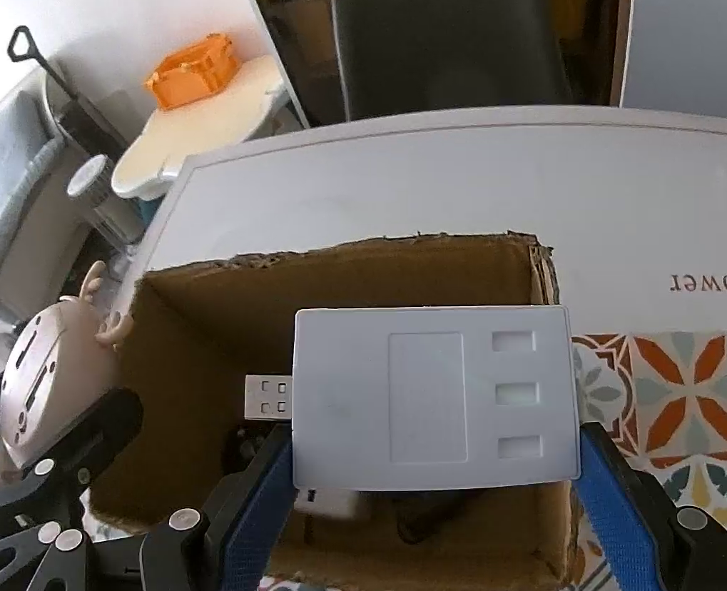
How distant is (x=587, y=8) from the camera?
79.3 cm

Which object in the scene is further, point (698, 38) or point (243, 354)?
point (698, 38)

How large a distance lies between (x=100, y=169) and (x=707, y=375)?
159.2 centimetres

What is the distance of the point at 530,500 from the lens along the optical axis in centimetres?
24.8

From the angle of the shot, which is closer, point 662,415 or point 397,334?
point 397,334

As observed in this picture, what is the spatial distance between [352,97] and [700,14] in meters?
0.738

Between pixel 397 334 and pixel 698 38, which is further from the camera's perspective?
pixel 698 38

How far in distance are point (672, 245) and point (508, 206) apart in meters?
0.158

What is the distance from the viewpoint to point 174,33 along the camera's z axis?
1298 millimetres

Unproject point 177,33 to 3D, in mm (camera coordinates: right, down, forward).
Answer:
(-720, -944, 1301)

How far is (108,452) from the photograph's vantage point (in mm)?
115

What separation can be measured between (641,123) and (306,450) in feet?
1.642

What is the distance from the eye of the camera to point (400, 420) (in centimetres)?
10.7

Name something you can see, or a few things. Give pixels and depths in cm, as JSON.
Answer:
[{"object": "white table", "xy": [646, 196], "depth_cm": 35.1}, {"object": "USB plug", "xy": [267, 397], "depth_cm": 11.9}]

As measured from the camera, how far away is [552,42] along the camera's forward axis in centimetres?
62.9

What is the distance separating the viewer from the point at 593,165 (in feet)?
1.274

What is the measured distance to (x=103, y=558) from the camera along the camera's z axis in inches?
2.72

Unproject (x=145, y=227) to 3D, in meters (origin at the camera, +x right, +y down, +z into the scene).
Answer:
(-0.751, -0.234, 1.364)
